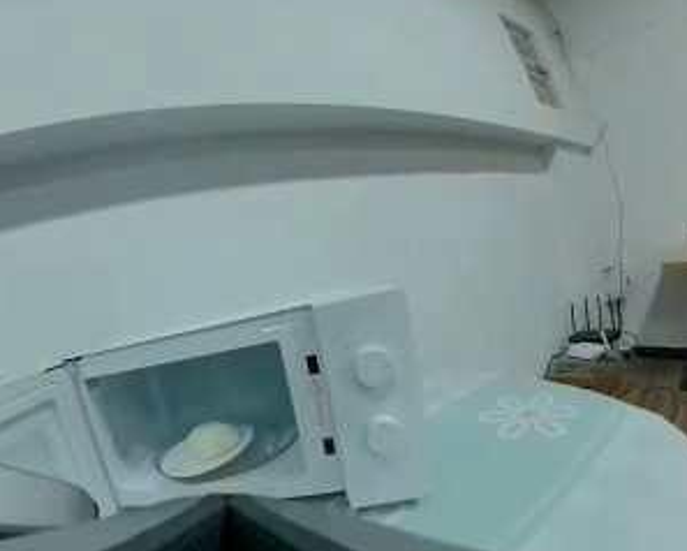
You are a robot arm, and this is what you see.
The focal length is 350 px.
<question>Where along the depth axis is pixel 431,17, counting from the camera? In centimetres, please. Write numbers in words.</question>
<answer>one hundred forty-one centimetres</answer>
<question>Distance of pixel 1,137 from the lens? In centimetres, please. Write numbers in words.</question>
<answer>forty-eight centimetres</answer>
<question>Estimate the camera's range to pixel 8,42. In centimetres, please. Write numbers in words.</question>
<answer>forty-eight centimetres</answer>
